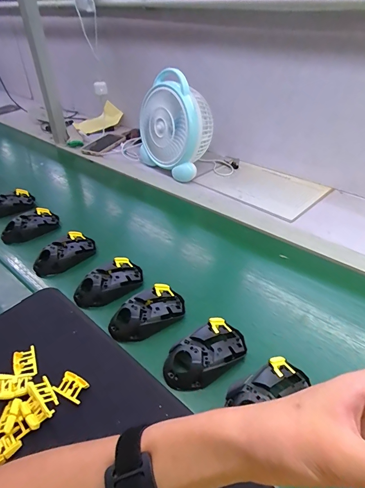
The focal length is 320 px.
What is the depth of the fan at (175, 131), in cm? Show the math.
Endpoints: (177, 68), (177, 181)
True size: about 30.8 cm
Size in the image = 181 - 68 = 113 px
Depth = focal length * true size / size in the image = 320 * 30.8 / 113 = 87.2 cm
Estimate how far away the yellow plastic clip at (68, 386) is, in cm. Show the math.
Endpoints: (52, 386), (80, 403)
True size: about 4.0 cm
Size in the image = sqrt((80 - 52)^2 + (403 - 386)^2) = 33 px
Depth = focal length * true size / size in the image = 320 * 4.0 / 33 = 38.8 cm
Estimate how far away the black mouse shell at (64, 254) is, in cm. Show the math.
Endpoints: (34, 271), (92, 238)
True size: about 12.5 cm
Size in the image = sqrt((92 - 34)^2 + (271 - 238)^2) = 67 px
Depth = focal length * true size / size in the image = 320 * 12.5 / 67 = 59.7 cm
